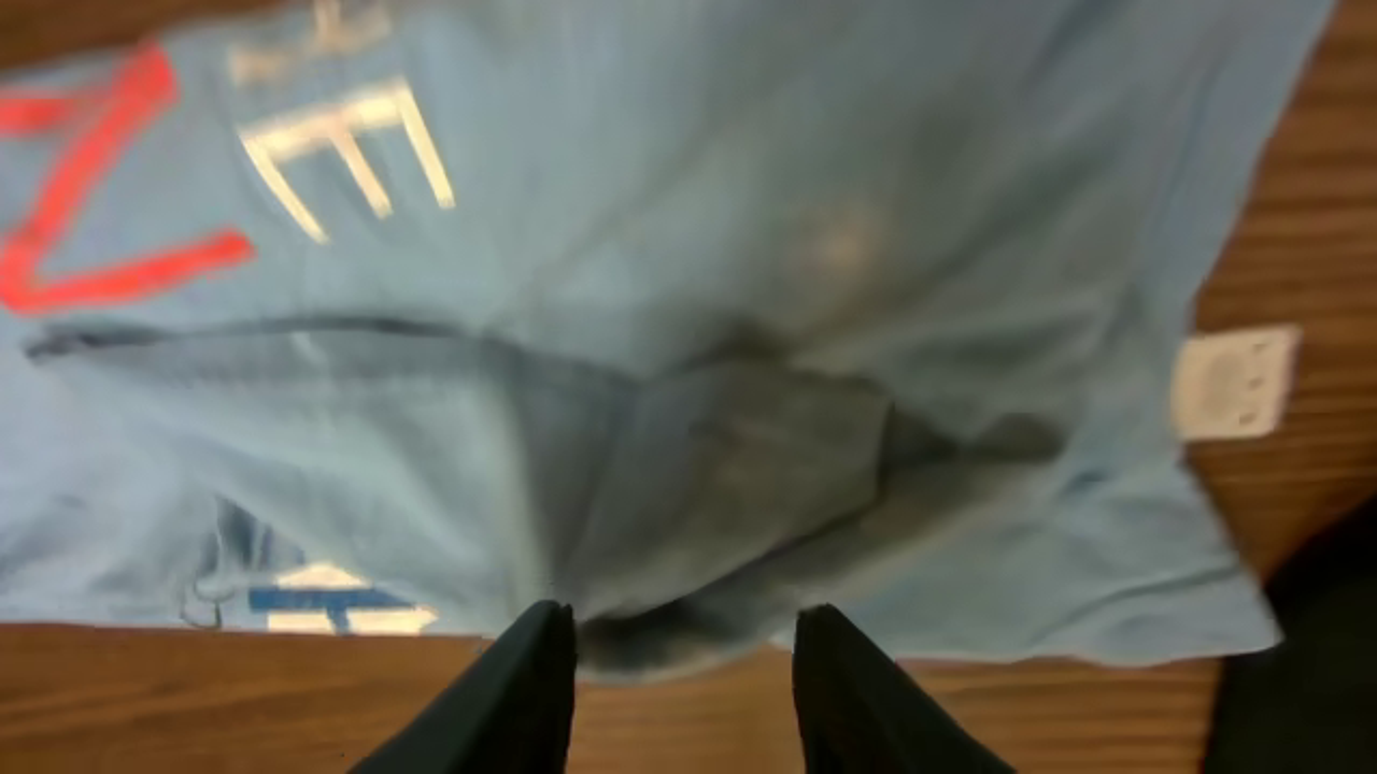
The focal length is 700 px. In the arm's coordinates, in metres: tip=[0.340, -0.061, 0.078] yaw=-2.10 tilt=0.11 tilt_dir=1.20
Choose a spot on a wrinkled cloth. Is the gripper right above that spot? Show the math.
Wrinkled cloth: at (715, 383)
Spot straight below the gripper: (715, 417)
Error right in the image ≈ 0.000 m
Error up in the image ≈ 0.007 m
Image right, in the arm's axes = (cos(yaw), sin(yaw)) = (cos(-2.10), sin(-2.10)) = (-0.505, -0.863)
Image up, in the arm's axes = (-sin(yaw), cos(yaw)) = (0.863, -0.505)
Move = error right × image right + error up × image up = 0.000 × (-0.505, -0.863) + 0.007 × (0.863, -0.505) = (0.006, -0.004) m
Target = tip + move = (0.340, -0.061) + (0.006, -0.004) = (0.346, -0.065) m
Length of the move = √(0.006² + (-0.004)²) = 0.007 m
Lined up (within 0.02 m)? 0.007 < 0.02, so yes
